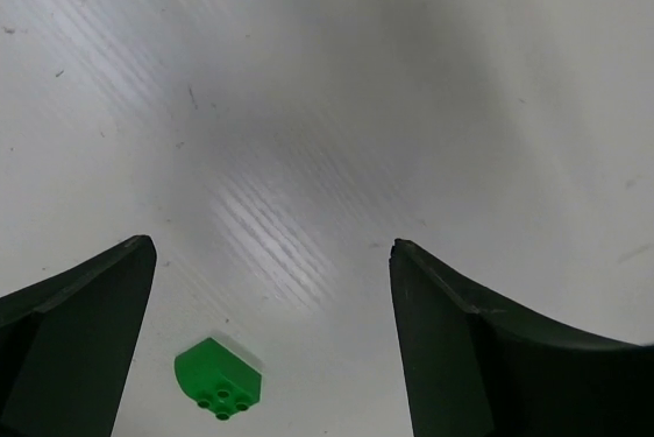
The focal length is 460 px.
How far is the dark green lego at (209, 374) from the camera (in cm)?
27.8
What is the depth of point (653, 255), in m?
0.234
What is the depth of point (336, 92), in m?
0.192
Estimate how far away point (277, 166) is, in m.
0.212
